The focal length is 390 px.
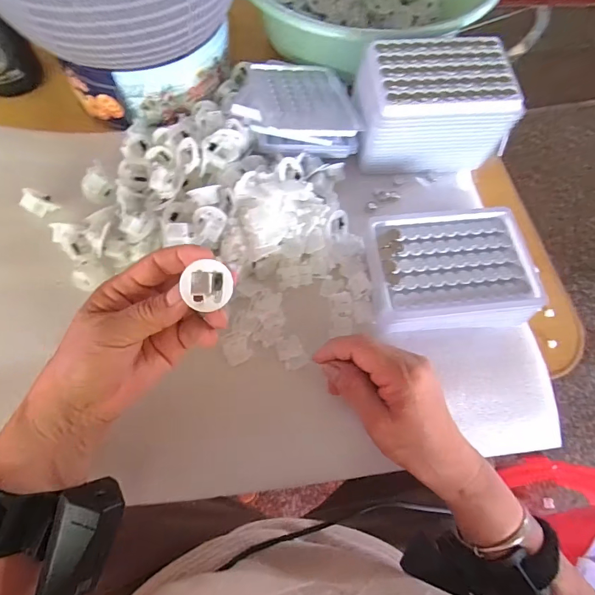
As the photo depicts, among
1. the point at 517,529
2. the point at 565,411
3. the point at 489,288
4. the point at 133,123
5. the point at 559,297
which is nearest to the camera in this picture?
the point at 517,529

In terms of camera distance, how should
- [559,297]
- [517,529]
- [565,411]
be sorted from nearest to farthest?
[517,529]
[559,297]
[565,411]

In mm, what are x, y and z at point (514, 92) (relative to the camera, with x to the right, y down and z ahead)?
(189, -179, 342)

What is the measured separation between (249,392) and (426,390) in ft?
0.472

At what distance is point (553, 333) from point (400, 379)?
19.5 cm

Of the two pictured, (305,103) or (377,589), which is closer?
(377,589)

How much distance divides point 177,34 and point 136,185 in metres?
0.140

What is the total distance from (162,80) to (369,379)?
0.355 m

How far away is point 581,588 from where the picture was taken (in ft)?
0.877

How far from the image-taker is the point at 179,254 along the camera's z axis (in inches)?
9.96

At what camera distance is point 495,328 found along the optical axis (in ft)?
1.119

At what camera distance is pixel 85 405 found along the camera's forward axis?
24.9 centimetres

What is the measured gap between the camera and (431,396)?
0.269 meters

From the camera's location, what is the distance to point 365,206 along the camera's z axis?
400 millimetres

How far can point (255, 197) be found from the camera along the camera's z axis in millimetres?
342

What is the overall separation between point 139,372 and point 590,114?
185.6cm

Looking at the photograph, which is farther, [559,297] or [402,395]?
[559,297]

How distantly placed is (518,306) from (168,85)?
39.5 centimetres

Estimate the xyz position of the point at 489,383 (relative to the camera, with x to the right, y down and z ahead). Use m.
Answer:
(0.163, 0.073, 0.332)

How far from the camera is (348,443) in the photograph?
30.9cm

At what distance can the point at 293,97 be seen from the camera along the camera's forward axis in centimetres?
39.6

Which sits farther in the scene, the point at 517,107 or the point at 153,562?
the point at 153,562

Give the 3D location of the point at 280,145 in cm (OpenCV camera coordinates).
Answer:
(-1.7, -15.3, 39.4)
